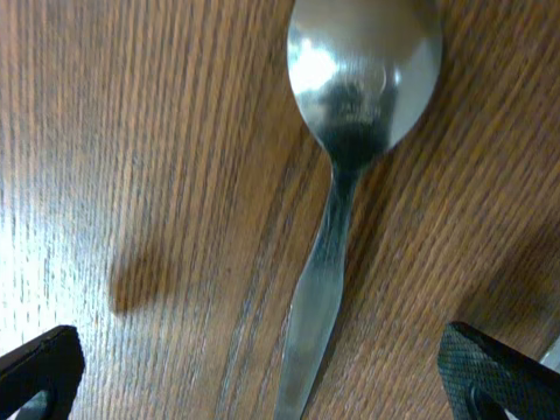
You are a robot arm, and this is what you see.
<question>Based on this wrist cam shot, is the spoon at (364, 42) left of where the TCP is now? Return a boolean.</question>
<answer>false</answer>
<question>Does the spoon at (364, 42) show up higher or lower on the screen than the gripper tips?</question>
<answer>higher</answer>
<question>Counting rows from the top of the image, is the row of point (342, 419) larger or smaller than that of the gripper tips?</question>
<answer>larger</answer>
